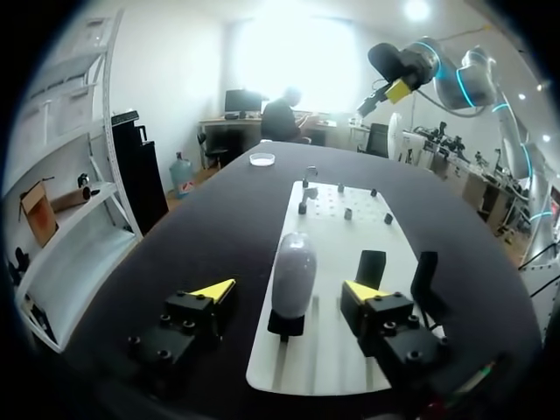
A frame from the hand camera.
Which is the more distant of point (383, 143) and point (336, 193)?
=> Point (383, 143)
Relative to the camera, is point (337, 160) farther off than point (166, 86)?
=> No
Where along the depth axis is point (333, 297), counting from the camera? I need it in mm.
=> About 134 mm
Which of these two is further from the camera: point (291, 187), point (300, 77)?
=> Point (300, 77)
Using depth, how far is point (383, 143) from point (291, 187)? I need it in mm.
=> About 1447 mm
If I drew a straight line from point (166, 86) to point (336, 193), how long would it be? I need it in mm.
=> About 2164 mm
